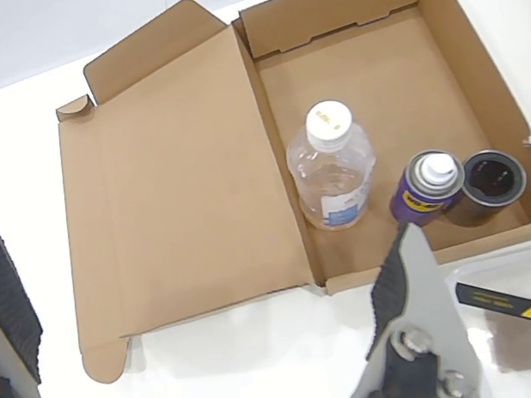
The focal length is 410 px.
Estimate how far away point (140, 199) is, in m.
0.475
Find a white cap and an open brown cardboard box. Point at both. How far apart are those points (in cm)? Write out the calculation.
White cap: at (329, 123), depth: about 27.3 cm
Open brown cardboard box: at (150, 166), depth: about 48.0 cm
Offset in the image plane: about 14.7 cm
Depth offset = 48.0 - 27.3 = 20.7 cm
Distance = sqrt(offset in the image plane^2 + depth offset^2) = sqrt(14.7^2 + 20.7^2) = 25.4 cm
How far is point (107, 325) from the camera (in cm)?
45.1
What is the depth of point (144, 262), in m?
0.451
